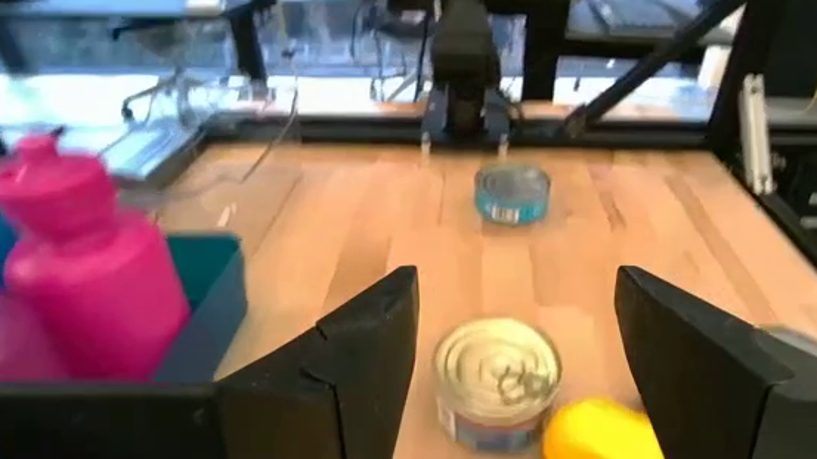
Q1. How deep is the yellow lemon relative to the fingertips, in the gripper's pointing direction? Roughly is fine.
A1. 13 centimeters

Q2. To aim at the yellow lemon, where should the TCP go, across and up or down? Roughly is fine.
A2. 7 centimeters right, then 17 centimeters down

